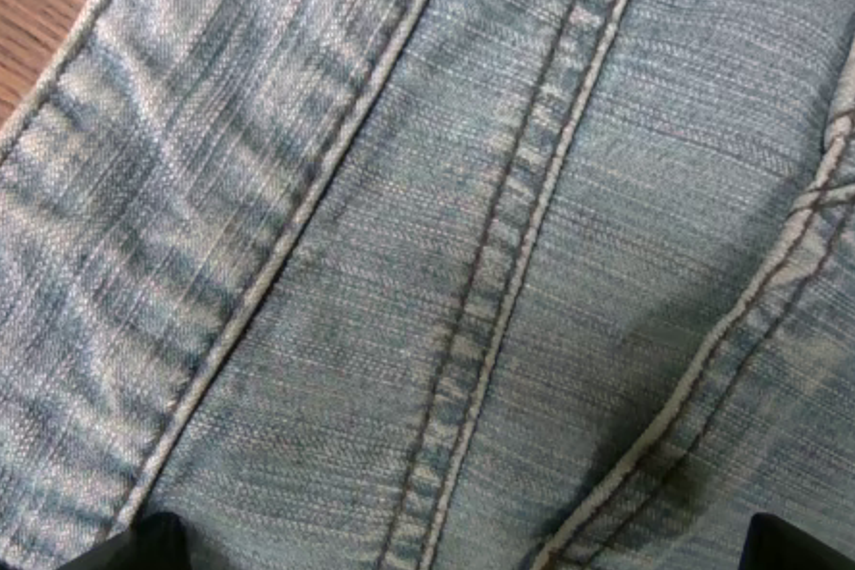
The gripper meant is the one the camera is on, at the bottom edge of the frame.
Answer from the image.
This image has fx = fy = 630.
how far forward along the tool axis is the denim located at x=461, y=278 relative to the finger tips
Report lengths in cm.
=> roughly 4.9 centimeters
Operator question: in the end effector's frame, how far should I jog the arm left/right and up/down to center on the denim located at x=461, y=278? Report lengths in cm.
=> 0.1 centimeters left, 2.4 centimeters up
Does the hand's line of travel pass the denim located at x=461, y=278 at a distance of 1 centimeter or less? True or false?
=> false
